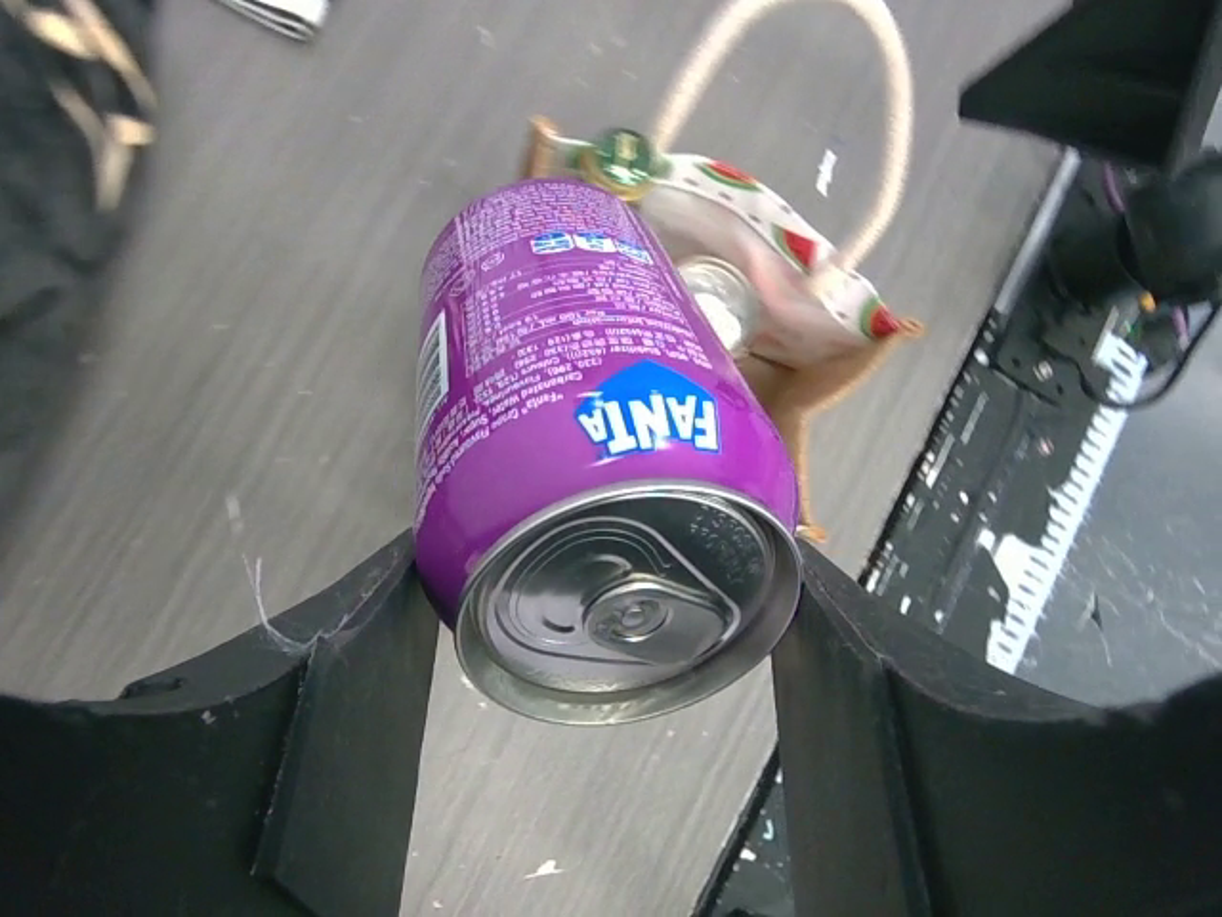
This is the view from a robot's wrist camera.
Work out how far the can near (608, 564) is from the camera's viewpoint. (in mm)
Estimated at 110 millimeters.
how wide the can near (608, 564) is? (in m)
Around 0.060 meters, I'd say.
